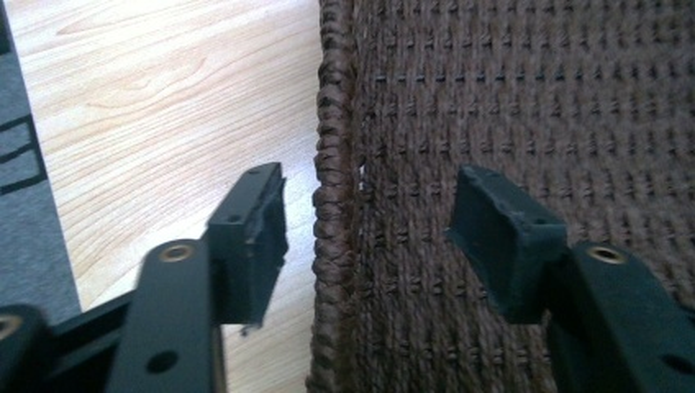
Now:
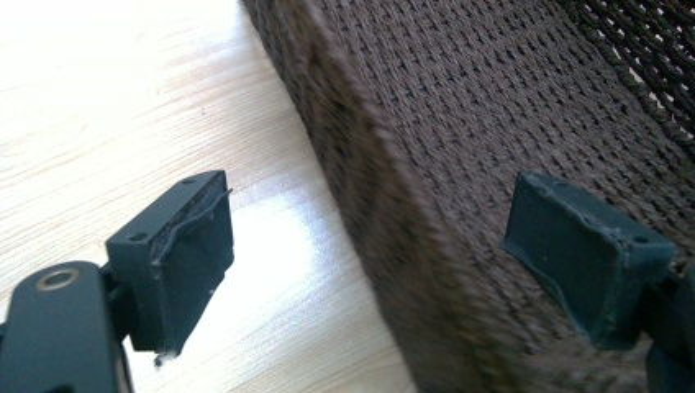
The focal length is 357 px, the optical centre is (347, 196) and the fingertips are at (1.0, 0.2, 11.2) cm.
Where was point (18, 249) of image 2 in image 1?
[150, 185]
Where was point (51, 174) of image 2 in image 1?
[174, 110]
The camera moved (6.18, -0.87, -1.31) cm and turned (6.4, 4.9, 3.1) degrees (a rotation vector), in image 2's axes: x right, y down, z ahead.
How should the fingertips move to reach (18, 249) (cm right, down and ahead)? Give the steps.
Match in image 1: (150, 185)
Lens distortion: small
Without the rotation = (150, 185) rotated by (-6.4, -4.9, -3.1) degrees = (108, 238)
Parallax in x = 108 − 18 = 90 px
Pixels from centre = 108 − 347 = -239 px
Depth = (focal length × move right − pixels from centre × move ahead) ÷ parallax = (357 × 6.18 − (-239) × (-1.31)) ÷ 90 = (2206.26 − 313.09) ÷ 90 = 1893.17 ÷ 90 = 21.0 cm
Right of the camera ≈ -19.5 cm
Down from the camera ≈ 3.2 cm
Offset = (right, down, depth) − fingertips = (-19.5, 3.2, 21.0) − (1.0, 0.2, 11.2) = (-20.5, 3.0, 9.8) cm
Between the fingers? no
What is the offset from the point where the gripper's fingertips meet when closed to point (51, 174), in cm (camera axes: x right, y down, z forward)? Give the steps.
Match in image 1: (174, 110)
Lens distortion: small
Without the rotation = (174, 110) rotated by (-6.4, -4.9, -3.1) degrees = (135, 159)
Parallax in x = 135 − 51 = 84 px
Pixels from centre = 135 − 347 = -212 px
Depth = (focal length × move right − pixels from centre × move ahead) ÷ parallax = (357 × 6.18 − (-212) × (-1.31)) ÷ 84 = (2206.26 − 277.72) ÷ 84 = 1928.54 ÷ 84 = 23.0 cm
Right of the camera ≈ -19.3 cm
Down from the camera ≈ -1.5 cm
Offset = (right, down, depth) − fingertips = (-19.3, -1.5, 23.0) − (1.0, 0.2, 11.2) = (-20.3, -1.7, 11.8) cm
Between the fingers? no
